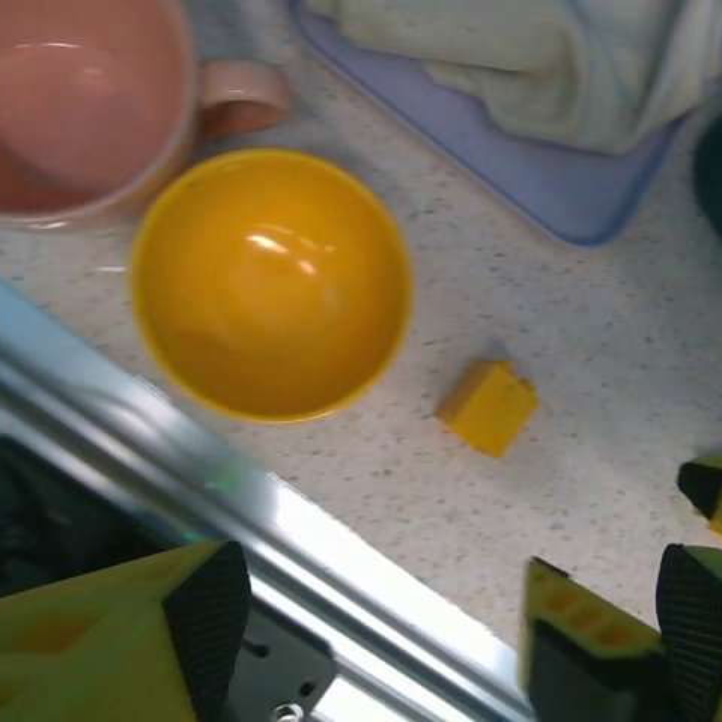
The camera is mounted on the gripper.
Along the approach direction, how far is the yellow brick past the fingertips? 18.2 cm.
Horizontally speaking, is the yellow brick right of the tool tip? Yep.
